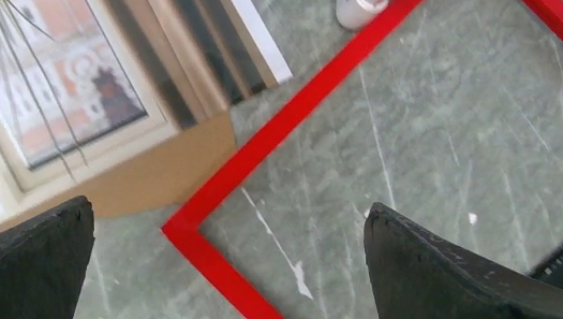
Report the depth value at pixel (53,43).

Roughly 360 mm.

I'd like to know the distance between pixel (58,177) and pixel (107,180).

Roughly 37 mm.

Depth reading at pixel (380,96)?

Roughly 441 mm.

dist pixel (143,179) to pixel (295,55)?

Roughly 176 mm.

Farther one, pixel (312,2) or pixel (58,177)?

Pixel (312,2).

600 mm: is pixel (107,180) farther than that from the camera? Yes or no?

No.

Tell me how far into the scene pixel (295,55) sits, measured from the camera.

Roughly 424 mm.

